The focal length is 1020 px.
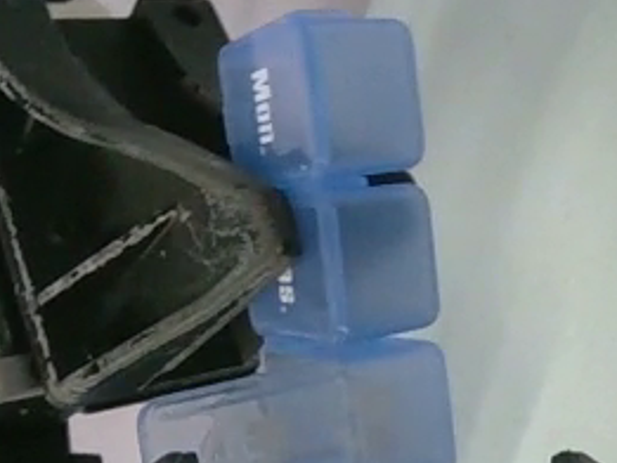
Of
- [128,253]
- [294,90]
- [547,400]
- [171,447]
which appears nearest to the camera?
[294,90]

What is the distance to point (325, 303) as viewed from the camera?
0.173m

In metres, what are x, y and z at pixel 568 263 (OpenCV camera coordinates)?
(0.126, 0.016, 0.485)

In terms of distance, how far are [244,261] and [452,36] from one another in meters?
0.449

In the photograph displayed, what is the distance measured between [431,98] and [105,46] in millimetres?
369

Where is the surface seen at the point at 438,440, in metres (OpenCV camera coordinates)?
(0.023, 0.038, 0.179)

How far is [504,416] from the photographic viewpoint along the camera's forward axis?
0.507 meters

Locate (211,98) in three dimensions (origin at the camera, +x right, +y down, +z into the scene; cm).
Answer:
(-2.3, -3.2, 25.7)

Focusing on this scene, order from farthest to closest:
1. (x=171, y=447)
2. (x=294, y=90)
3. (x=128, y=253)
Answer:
(x=128, y=253), (x=171, y=447), (x=294, y=90)

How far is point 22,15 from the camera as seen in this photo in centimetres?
25.4

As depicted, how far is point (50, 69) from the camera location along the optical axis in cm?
24.1

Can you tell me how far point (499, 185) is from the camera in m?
0.542

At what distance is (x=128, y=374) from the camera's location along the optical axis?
21.6 cm

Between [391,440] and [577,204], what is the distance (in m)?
0.335

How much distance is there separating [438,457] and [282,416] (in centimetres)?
2.9

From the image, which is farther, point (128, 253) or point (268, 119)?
point (128, 253)

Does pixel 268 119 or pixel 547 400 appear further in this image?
pixel 547 400

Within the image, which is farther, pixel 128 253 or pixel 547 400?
pixel 547 400

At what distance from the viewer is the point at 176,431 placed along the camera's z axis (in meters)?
0.199

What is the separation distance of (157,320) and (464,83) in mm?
406

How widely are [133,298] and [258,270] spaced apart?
4.9cm

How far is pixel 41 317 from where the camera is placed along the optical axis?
0.757 feet

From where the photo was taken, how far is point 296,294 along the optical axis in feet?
0.599
